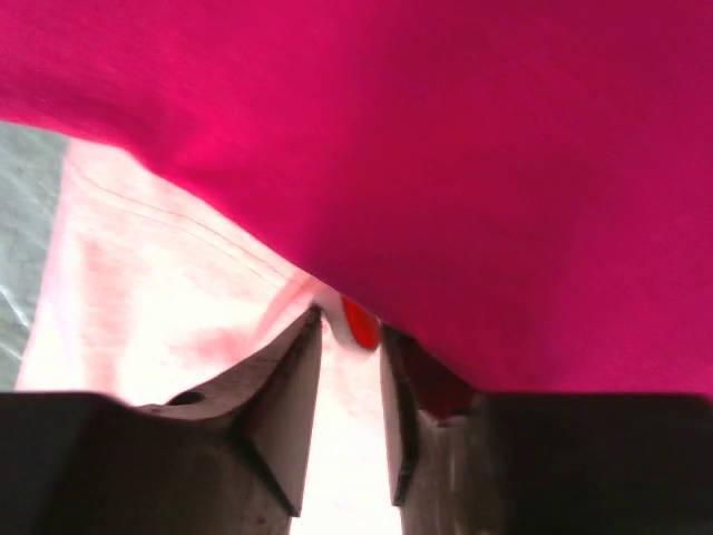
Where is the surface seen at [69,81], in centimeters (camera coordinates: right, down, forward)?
(-5.9, -3.7, 8.7)

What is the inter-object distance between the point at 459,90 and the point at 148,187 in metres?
0.116

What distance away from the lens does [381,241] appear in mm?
109

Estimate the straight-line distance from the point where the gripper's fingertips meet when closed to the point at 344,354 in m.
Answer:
0.038

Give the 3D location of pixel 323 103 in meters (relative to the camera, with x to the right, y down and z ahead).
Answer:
(-0.009, -0.035, 0.095)

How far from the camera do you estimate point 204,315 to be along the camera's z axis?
0.186 m

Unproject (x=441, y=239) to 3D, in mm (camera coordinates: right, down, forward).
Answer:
(19, -6, 108)

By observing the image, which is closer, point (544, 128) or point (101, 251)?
point (544, 128)

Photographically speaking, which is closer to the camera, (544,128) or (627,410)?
(627,410)

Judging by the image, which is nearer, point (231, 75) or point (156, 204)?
point (231, 75)

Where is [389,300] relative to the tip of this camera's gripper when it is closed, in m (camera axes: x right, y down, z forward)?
(0.012, -0.009, -0.031)

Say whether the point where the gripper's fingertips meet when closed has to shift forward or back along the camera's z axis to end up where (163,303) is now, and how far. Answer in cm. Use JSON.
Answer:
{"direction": "forward", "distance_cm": 3.8}

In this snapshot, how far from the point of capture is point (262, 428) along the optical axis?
0.257 feet

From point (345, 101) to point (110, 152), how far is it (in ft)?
0.329

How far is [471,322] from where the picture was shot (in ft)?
0.389

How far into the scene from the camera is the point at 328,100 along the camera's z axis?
3.73 inches

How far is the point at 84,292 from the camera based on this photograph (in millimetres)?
194

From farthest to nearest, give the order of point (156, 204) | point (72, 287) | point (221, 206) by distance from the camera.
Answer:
point (72, 287) → point (156, 204) → point (221, 206)

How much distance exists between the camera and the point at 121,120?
94 mm

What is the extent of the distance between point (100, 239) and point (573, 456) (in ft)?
0.620

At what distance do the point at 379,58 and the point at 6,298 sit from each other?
0.726ft

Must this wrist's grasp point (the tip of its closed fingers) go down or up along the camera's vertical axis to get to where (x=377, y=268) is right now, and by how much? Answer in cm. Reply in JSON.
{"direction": "up", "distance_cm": 1.8}

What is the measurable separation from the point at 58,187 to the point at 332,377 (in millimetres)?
131

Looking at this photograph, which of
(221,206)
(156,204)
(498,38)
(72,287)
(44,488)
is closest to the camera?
(44,488)

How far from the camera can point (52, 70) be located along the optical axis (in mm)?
85

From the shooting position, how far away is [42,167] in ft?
0.524
